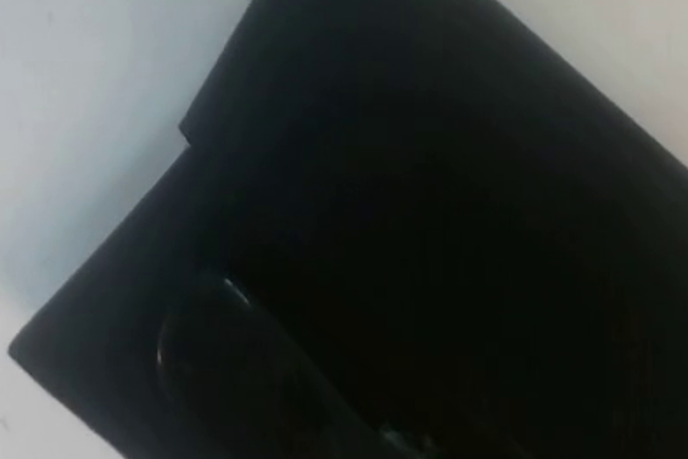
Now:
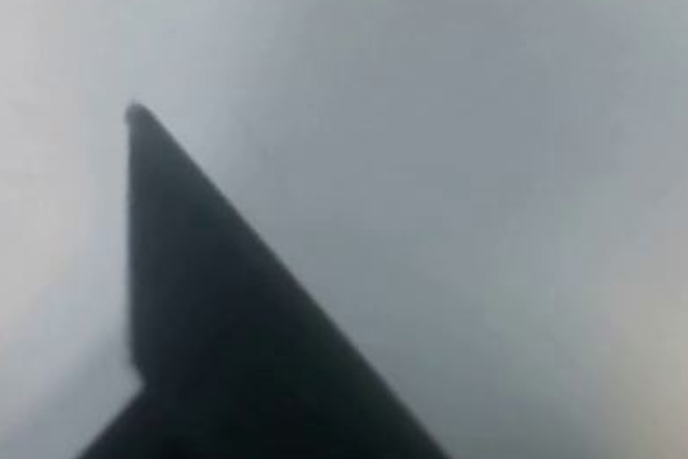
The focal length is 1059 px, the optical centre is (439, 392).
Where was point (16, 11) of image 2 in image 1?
out of view
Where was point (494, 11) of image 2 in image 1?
out of view
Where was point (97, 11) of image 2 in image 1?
out of view
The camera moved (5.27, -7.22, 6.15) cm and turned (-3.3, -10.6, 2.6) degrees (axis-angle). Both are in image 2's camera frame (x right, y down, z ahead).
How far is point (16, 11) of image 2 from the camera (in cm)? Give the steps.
In image 1: out of view, so can't triangulate
Depth by eye ~ 24.8 cm
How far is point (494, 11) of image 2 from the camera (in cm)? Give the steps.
In image 1: out of view, so can't triangulate
Depth by eye ~ 21.5 cm
